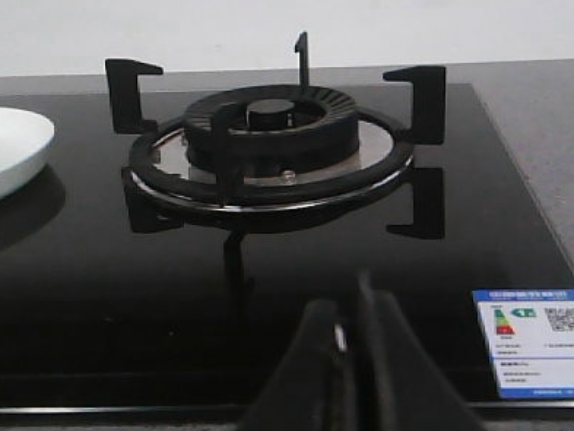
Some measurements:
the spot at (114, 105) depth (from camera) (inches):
18.8
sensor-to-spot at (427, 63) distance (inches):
27.6
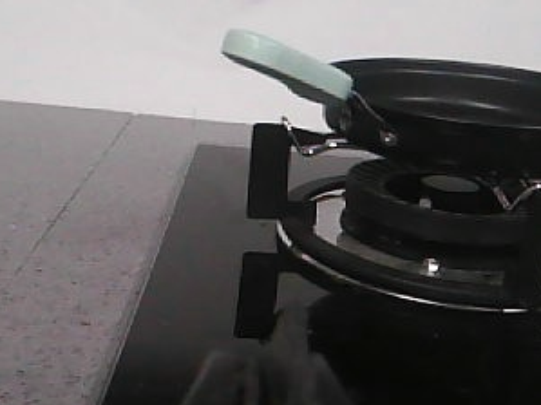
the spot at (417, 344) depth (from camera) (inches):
14.4
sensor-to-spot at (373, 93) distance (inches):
19.9
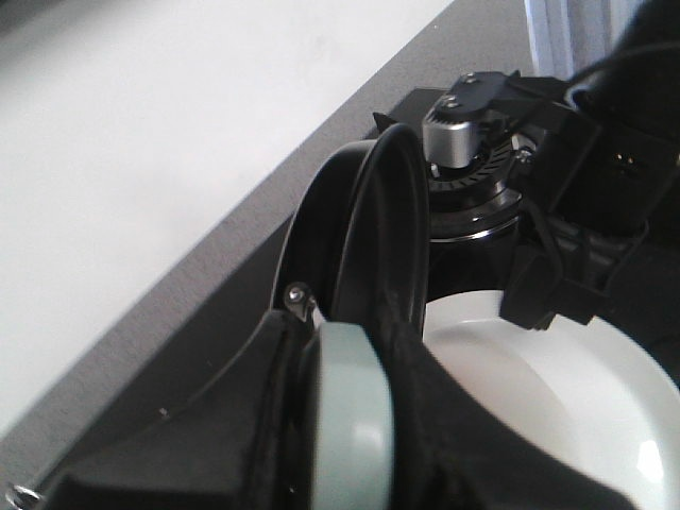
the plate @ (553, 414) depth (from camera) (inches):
12.8
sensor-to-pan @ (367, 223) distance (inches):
9.2
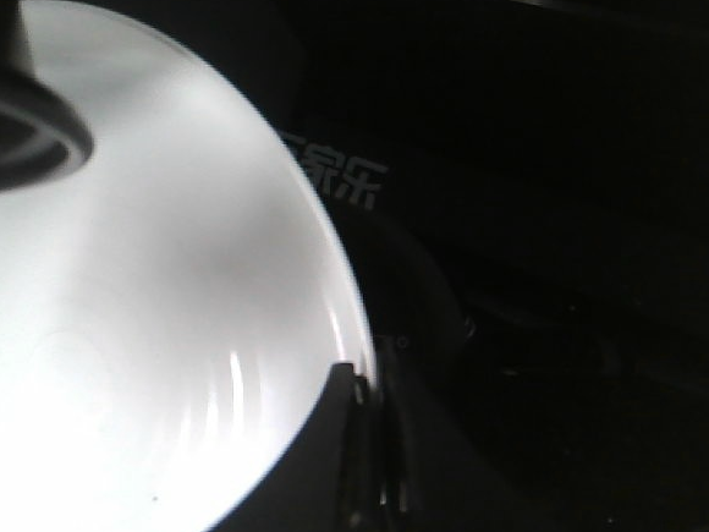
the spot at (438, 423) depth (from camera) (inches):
3.5
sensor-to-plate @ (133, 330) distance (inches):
6.1
